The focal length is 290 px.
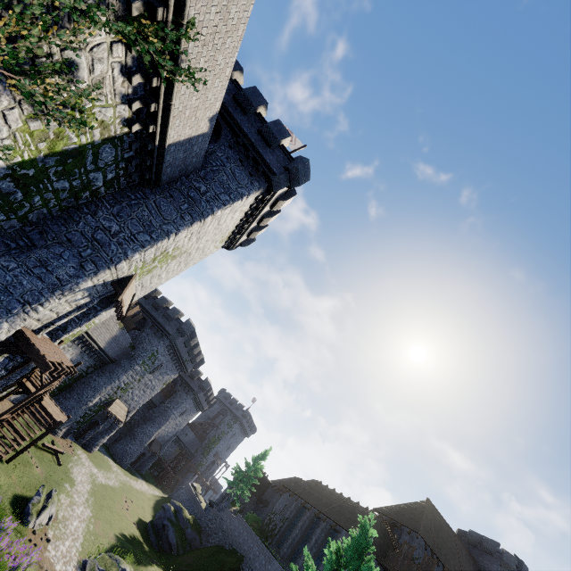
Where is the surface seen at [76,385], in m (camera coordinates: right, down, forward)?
(-22.19, 10.65, 30.28)

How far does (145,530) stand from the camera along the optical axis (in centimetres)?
3219

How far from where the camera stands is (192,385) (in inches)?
2020

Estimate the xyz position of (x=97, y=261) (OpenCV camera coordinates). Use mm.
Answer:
(-8074, -1016, 12273)

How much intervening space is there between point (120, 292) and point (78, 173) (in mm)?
5657

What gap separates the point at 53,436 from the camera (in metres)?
28.0

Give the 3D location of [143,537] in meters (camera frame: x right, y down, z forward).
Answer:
(-14.91, 26.40, 29.91)

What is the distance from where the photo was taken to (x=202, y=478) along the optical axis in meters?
64.9

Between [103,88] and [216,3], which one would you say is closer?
[216,3]

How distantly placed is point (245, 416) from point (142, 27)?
7829 centimetres

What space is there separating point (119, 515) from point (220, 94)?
3782 cm

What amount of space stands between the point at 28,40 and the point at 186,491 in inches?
2250

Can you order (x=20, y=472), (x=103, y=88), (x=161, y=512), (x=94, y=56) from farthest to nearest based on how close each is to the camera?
(x=161, y=512) → (x=20, y=472) → (x=103, y=88) → (x=94, y=56)

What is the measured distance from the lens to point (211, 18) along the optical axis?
8250 mm

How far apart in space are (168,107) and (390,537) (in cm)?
3819

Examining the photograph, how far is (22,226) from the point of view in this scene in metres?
11.3

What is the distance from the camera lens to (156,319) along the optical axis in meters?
36.6

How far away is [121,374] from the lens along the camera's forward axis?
32.5 metres

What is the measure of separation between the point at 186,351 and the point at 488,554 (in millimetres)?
49268

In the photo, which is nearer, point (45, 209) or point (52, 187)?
point (52, 187)

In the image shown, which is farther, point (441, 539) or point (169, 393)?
point (169, 393)

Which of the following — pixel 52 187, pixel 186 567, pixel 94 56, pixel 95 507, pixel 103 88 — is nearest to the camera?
pixel 94 56

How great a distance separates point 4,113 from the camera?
7348mm
